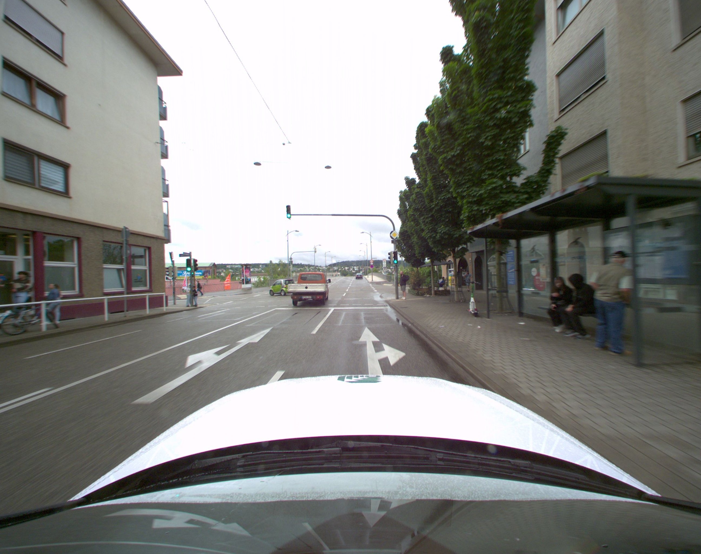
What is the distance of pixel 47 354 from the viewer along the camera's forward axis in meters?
6.00

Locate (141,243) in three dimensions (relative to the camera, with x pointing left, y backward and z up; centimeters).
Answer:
(1270, -1554, 190)

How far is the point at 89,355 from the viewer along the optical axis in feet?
18.5

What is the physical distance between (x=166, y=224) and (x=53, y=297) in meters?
9.78

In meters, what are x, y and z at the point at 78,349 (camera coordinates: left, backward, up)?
(6.60, -6.25, -1.74)

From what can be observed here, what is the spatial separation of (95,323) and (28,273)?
10.6ft

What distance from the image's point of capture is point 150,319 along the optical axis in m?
12.2

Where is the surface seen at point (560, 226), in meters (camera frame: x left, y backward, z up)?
(-5.25, -6.72, 1.25)

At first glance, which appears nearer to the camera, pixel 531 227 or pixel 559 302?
pixel 559 302

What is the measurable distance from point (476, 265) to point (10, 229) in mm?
24959

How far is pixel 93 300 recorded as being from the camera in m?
12.6

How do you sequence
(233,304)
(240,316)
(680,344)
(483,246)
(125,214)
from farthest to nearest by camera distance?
(233,304) > (125,214) > (240,316) > (483,246) > (680,344)

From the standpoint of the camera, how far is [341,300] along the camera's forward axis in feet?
58.7

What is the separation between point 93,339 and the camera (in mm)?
7555

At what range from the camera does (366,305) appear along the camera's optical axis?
1439 cm

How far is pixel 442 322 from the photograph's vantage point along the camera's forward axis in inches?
315

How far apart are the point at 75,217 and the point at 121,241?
2.42m

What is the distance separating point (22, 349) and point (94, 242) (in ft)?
26.3

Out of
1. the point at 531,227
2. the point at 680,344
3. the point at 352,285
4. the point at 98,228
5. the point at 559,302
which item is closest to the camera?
the point at 680,344

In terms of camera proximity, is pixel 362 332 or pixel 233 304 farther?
pixel 233 304

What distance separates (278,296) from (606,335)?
22074 mm

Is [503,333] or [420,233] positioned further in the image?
[420,233]

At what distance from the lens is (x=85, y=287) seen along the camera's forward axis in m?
12.3
